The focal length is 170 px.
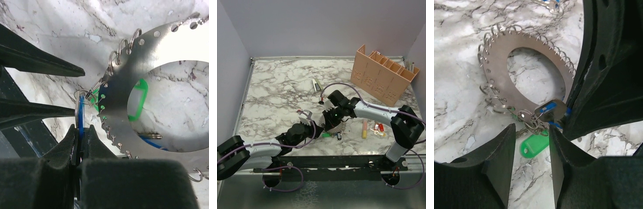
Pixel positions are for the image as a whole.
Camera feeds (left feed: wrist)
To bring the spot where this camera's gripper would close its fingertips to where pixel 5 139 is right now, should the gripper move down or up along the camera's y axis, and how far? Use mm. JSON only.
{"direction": "down", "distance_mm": 53}

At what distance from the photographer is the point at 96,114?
0.212 m

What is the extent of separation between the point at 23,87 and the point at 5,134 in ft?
0.443

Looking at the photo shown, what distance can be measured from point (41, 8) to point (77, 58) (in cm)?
7.0

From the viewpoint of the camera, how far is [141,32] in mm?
150

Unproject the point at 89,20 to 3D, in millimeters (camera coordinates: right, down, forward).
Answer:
(-16, -85, 172)

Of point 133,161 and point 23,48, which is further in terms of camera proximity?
point 23,48

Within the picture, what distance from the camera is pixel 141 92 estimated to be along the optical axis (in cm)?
17.6

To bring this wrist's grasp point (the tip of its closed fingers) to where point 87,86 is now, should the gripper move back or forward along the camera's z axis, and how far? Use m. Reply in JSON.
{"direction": "forward", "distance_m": 0.055}

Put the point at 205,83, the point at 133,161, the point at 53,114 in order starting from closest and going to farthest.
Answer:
the point at 133,161
the point at 53,114
the point at 205,83

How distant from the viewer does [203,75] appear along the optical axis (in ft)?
0.486

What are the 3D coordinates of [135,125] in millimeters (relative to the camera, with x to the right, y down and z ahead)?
(34, 23, 194)

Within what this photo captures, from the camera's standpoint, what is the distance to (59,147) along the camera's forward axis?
9.1cm

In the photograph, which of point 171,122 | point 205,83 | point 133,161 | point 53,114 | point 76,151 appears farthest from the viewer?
point 171,122

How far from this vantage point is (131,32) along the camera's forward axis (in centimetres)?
16.0

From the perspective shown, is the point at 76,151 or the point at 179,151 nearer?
the point at 76,151

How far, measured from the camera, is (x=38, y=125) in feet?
0.900

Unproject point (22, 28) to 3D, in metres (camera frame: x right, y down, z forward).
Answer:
(-0.106, -0.099, 0.213)

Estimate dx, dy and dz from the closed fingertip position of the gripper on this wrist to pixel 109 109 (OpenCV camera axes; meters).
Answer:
(0.021, -0.016, 0.009)

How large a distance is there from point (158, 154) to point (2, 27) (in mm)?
167

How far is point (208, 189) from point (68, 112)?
165mm

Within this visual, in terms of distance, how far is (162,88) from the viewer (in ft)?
0.547

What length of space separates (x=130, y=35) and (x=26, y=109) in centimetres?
11.4

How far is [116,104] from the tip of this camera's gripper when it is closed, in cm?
3.4

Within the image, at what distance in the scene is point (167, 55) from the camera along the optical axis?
13.1 cm
